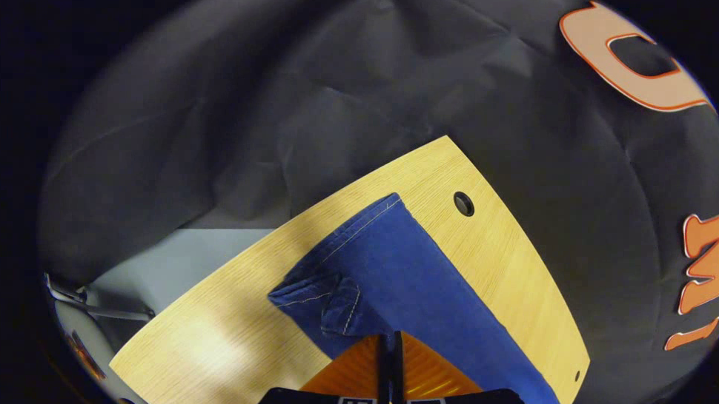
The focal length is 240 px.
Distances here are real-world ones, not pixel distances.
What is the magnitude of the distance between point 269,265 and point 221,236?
2.840 ft

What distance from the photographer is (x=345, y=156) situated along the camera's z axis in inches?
28.96

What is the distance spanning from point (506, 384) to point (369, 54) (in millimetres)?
910

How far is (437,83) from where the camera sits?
49.9cm

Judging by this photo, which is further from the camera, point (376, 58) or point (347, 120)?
point (347, 120)

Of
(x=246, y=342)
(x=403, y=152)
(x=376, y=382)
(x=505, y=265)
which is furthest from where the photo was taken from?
(x=403, y=152)

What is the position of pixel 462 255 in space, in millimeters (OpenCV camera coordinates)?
(189, 111, 398)

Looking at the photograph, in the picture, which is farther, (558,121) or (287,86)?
(287,86)

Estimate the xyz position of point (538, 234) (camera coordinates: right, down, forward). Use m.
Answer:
(0.511, 0.092, 0.534)

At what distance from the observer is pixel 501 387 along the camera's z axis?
0.832 ft

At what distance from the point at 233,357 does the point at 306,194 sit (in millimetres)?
709

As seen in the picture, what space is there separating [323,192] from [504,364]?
782mm

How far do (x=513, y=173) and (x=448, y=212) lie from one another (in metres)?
0.253

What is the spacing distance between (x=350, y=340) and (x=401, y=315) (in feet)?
0.273

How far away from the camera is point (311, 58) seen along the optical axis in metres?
0.522

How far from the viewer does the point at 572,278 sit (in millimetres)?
482

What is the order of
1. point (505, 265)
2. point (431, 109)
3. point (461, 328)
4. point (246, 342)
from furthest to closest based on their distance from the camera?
1. point (431, 109)
2. point (505, 265)
3. point (461, 328)
4. point (246, 342)

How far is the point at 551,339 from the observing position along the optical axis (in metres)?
0.392

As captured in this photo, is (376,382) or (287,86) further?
(287,86)

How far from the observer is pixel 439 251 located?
369 millimetres

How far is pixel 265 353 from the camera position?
195mm

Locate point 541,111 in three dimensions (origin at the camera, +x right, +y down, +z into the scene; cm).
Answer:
(37.1, -24.1, 36.2)

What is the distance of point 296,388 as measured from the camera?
0.180m
